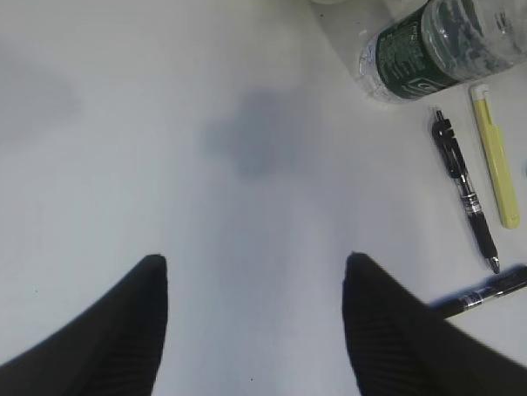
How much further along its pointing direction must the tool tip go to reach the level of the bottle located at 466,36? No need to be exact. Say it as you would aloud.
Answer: fifteen centimetres
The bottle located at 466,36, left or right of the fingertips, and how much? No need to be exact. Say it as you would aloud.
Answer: twelve centimetres to the right
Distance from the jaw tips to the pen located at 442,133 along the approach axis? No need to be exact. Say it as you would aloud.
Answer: twenty-four centimetres
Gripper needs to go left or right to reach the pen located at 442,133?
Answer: right
